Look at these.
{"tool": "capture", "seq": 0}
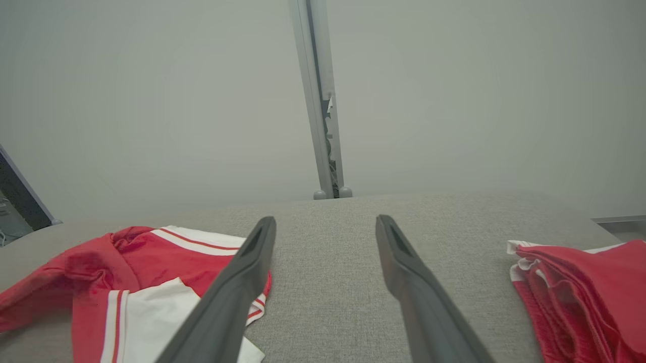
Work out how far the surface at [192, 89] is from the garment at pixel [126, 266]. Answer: 52.9 cm.
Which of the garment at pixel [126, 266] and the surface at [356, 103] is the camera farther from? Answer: The surface at [356, 103].
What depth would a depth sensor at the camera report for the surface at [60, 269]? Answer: 22.7 cm.
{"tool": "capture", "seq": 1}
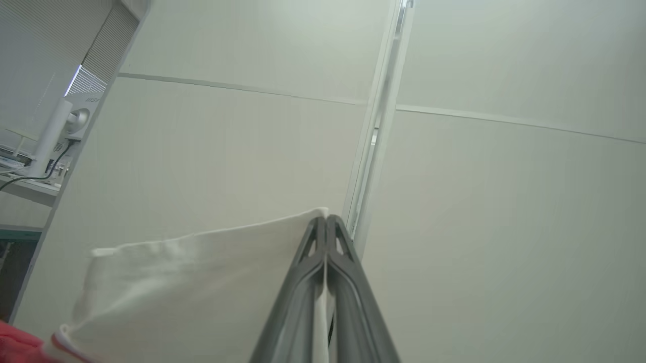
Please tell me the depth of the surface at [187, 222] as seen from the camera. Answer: 72.4 cm.
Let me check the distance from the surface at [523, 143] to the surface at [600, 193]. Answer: 20.5 cm.
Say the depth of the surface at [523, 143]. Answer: 61.6 cm.
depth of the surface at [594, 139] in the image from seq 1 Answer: 58.9 cm.
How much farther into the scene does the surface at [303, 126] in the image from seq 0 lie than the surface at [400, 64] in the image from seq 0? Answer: 8.7 cm.
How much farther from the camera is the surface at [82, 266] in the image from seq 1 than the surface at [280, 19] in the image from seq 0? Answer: 20.6 cm.
